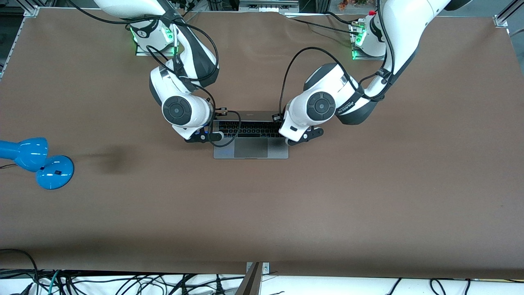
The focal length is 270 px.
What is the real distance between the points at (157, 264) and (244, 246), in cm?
31.8
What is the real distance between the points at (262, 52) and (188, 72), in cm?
68.3
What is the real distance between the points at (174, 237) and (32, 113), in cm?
84.6
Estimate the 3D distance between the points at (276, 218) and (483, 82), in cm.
111.9
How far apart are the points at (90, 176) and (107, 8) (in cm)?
71.9
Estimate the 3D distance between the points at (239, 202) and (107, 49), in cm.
96.3
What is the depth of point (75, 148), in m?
1.11
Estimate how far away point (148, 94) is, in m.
1.19
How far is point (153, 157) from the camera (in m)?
1.09
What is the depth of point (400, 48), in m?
0.62
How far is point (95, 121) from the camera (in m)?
1.15
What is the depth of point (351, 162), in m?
1.09
